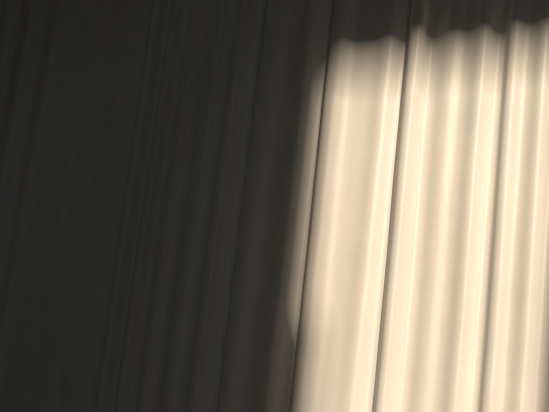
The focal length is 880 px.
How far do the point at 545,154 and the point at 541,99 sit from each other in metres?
0.35

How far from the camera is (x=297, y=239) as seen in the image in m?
6.29

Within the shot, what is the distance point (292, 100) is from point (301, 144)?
1.18ft

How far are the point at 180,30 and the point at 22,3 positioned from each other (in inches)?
66.3

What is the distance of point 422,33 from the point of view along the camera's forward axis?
632cm

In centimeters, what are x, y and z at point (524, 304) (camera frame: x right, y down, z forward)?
(153, 61, 551)

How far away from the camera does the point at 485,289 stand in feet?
18.7

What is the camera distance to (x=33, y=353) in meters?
6.85

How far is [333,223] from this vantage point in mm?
6185

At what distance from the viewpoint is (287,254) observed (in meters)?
6.23

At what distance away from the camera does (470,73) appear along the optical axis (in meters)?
6.15

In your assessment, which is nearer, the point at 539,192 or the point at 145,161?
the point at 539,192

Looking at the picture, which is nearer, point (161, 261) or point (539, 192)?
point (539, 192)

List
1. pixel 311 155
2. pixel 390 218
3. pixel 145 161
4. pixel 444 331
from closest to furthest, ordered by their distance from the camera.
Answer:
pixel 444 331
pixel 390 218
pixel 311 155
pixel 145 161

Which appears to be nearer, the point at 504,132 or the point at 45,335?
the point at 504,132

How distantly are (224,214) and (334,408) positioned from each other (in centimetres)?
167

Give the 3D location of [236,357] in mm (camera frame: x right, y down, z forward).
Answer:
(-261, 1056, 6119)

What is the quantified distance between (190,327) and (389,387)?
62.0 inches

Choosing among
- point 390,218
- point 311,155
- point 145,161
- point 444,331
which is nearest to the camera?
point 444,331

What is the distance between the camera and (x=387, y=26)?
6472 mm

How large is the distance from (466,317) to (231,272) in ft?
5.72

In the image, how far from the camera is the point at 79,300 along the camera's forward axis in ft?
22.4

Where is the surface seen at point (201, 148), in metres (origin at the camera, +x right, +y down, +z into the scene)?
(-0.55, -0.43, 6.77)
